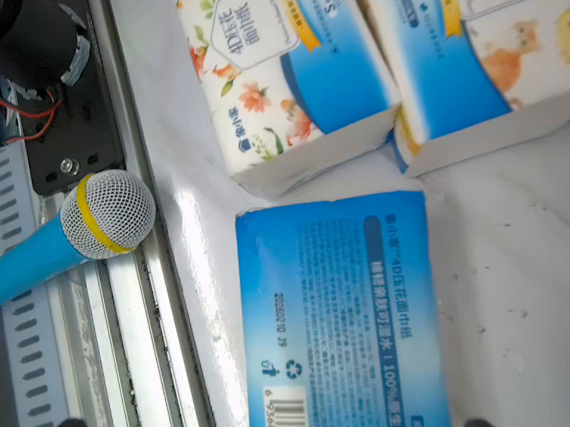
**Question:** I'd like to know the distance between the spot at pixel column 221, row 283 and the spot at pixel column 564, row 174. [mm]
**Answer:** 214 millimetres

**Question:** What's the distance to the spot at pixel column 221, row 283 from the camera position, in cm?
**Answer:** 25.9 centimetres

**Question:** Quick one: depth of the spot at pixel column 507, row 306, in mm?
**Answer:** 230 millimetres

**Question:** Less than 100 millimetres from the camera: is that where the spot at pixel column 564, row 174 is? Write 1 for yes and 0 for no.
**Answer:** 0

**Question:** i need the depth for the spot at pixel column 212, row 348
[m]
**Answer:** 0.253 metres

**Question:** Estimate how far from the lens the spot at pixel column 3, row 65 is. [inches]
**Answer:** 9.9 inches

